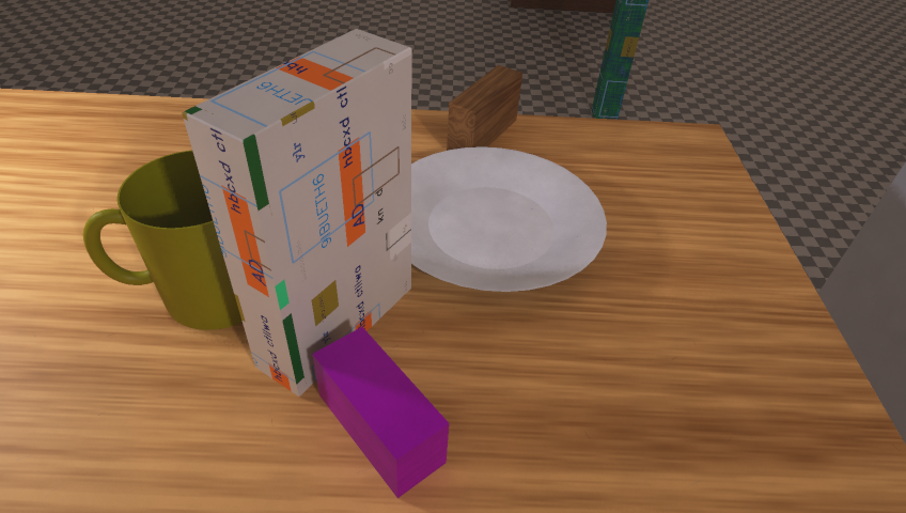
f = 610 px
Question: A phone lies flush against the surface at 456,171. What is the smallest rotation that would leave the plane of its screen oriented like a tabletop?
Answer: Around 25°

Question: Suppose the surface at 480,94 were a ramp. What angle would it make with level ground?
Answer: Around 0°

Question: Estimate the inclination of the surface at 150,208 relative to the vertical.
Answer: Around 2°

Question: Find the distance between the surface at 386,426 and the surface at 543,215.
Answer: Around 27.3cm

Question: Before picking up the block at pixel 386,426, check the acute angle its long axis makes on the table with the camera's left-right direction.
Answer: Around 51°

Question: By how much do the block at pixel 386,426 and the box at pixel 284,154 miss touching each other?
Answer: Around 1.0cm

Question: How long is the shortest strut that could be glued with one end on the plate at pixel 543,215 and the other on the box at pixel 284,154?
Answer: Around 0.4cm

